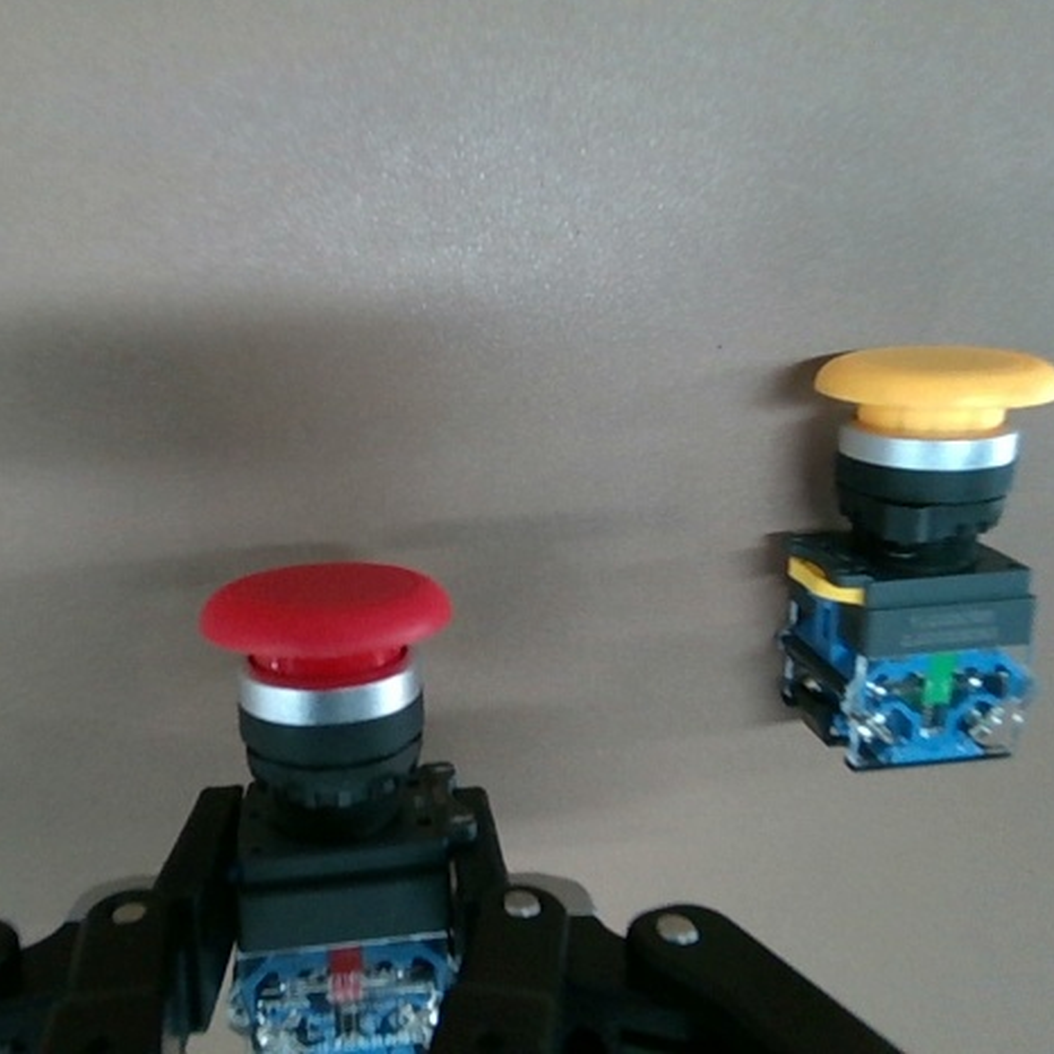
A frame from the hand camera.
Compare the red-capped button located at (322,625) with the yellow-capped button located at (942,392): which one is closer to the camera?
red-capped button
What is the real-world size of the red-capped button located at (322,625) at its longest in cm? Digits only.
3.8
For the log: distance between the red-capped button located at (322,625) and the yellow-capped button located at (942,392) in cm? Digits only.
11.1
